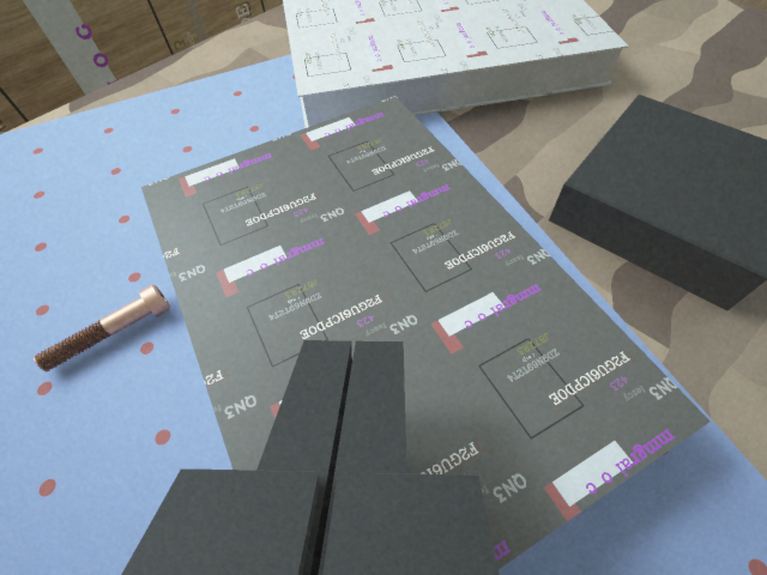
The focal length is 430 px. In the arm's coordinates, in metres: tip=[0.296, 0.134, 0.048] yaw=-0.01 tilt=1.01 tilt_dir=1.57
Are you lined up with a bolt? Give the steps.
Bolt: pixel (103, 328)
Going straight down, the gripper lands at: (361, 401)
Gap right in the picture ≈ -0.103 m
Gap up in the picture ≈ 0.034 m
Picture right, in the arm's axes = (cos(yaw), sin(yaw)) = (cos(-0.01), sin(-0.01)) = (1.000, -0.010)
Picture up, in the arm's axes = (-sin(yaw), cos(yaw)) = (0.010, 1.000)
Move = gap right × picture right + gap up × picture up = -0.103 × (1.000, -0.010) + 0.034 × (0.010, 1.000) = (-0.103, 0.035) m
Goal = tip + move = (0.296, 0.134) + (-0.103, 0.035) = (0.193, 0.169) m
Length of the move = √((-0.103)² + 0.035²) = 0.109 m
Lined up (within 0.02 m)? 0.109 ≥ 0.02, so no
